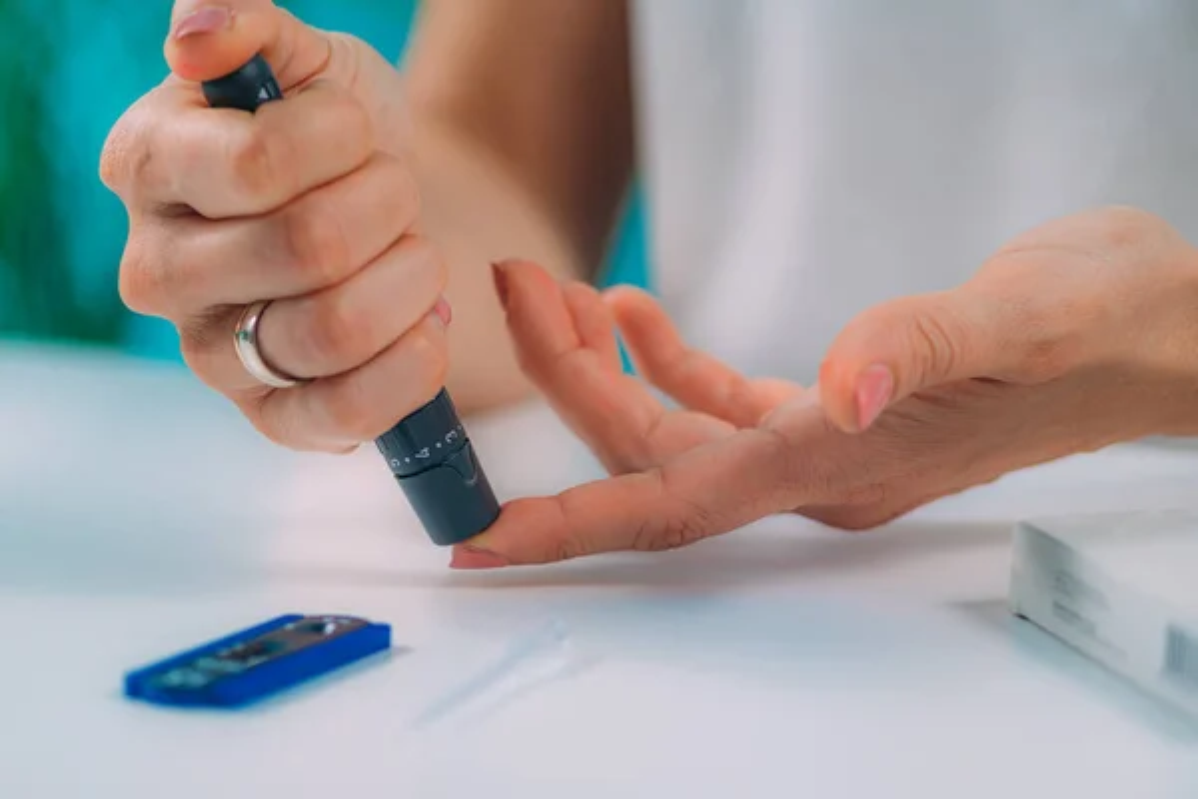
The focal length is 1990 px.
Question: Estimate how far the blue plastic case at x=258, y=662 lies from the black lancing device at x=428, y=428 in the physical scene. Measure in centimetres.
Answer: My estimate is 7.0 centimetres.

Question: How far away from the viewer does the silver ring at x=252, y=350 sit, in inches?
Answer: 15.8 inches from the camera.

